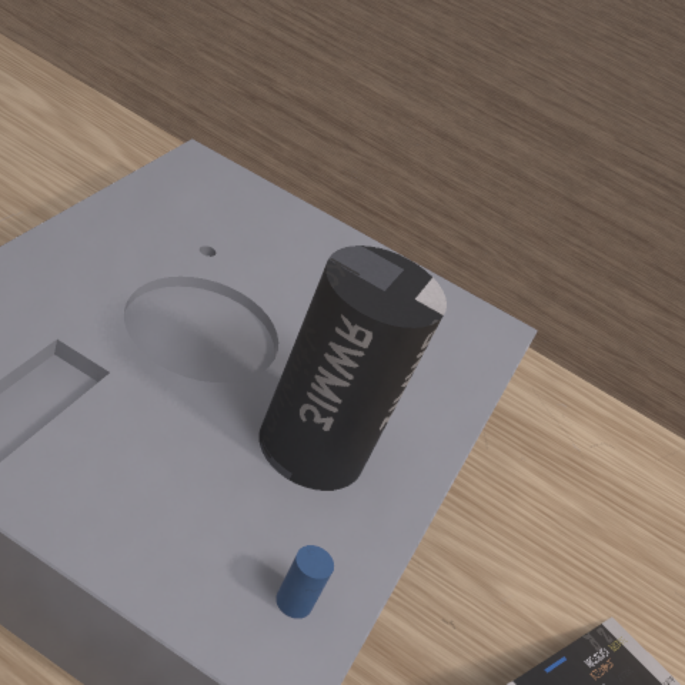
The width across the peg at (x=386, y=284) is 3.0 cm.
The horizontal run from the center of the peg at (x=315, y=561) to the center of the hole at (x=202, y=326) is 9.3 cm.
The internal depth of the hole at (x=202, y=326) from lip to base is 0.4 cm.
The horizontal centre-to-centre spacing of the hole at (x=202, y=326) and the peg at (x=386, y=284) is 5.1 cm.
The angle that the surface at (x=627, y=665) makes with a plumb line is 68 deg.
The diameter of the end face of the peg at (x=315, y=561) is 0.9 cm.
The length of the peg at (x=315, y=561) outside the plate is 1.5 cm.
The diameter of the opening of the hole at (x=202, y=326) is 4.7 cm.
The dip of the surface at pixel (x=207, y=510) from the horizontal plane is 0 deg.
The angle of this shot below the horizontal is 37 deg.
